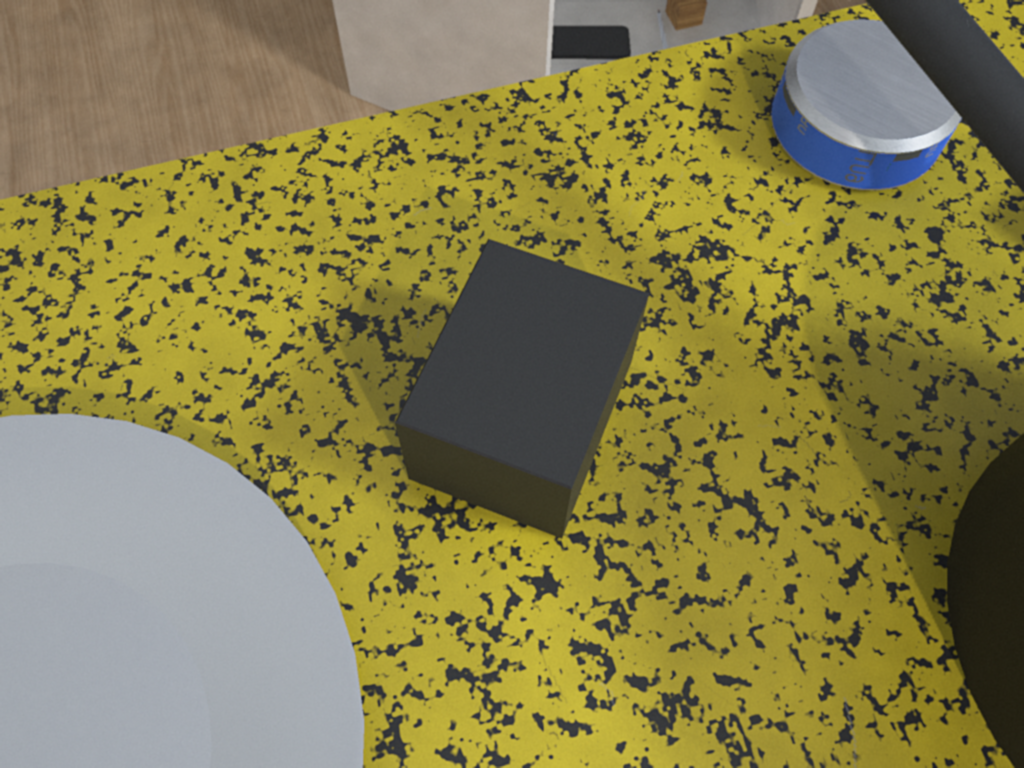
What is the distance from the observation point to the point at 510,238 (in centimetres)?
44.1

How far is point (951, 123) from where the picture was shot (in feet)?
1.42

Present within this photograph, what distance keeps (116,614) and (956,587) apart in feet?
1.05

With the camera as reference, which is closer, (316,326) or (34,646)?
(34,646)

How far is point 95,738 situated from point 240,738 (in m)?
0.05

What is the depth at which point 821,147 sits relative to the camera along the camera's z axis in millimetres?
439

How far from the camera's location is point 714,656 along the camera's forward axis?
35.4 cm

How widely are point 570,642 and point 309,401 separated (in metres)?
0.15

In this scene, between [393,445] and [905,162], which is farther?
[905,162]

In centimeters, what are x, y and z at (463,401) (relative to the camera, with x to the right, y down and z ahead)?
(-1.8, 0.6, 33.8)

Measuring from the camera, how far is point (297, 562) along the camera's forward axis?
0.35m

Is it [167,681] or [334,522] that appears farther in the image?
[334,522]

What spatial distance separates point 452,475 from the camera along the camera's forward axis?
0.36m

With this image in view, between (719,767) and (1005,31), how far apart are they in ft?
1.37

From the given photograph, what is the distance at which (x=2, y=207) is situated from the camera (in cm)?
44.6

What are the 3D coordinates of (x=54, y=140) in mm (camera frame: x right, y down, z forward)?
(-719, -383, 1467)

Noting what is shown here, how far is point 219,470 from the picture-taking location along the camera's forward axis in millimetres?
364
